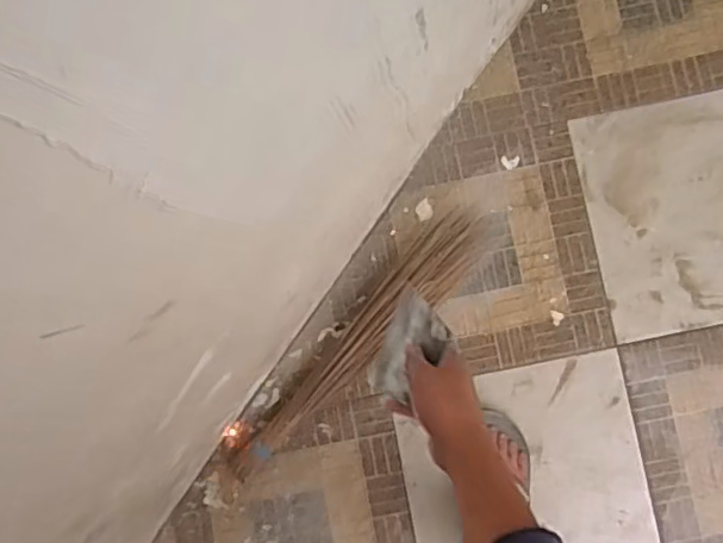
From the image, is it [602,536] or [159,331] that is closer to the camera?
[159,331]

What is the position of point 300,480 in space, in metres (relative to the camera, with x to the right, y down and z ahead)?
(-0.098, 0.347, 1.186)

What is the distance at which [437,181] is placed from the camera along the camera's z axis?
1.183 metres

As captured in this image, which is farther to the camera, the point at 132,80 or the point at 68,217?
the point at 68,217

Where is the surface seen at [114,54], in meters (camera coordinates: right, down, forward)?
(-0.115, -0.102, 0.337)

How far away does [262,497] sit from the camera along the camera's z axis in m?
1.186

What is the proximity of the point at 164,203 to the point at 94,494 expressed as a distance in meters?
0.421

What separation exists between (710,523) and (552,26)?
868 mm

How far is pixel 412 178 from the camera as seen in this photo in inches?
46.67

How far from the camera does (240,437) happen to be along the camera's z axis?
1.190 metres

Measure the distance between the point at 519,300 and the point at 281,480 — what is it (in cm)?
49.7

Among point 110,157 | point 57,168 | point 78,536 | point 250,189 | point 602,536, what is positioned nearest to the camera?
point 57,168

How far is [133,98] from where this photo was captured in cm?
37.2

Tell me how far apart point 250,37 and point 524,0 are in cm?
80.2

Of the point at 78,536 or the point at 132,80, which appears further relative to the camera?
the point at 78,536

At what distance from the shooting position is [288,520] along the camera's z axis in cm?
118.2

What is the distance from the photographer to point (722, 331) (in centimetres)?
111.1

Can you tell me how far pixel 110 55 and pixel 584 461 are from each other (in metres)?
1.007

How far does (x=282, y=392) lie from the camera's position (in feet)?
3.915

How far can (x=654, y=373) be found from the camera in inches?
44.22

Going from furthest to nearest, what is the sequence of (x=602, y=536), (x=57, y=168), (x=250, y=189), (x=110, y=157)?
(x=602, y=536)
(x=250, y=189)
(x=110, y=157)
(x=57, y=168)

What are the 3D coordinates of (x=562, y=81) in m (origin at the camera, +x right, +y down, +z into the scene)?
(0.345, -0.326, 1.157)

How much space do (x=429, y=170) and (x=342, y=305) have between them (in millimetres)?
273
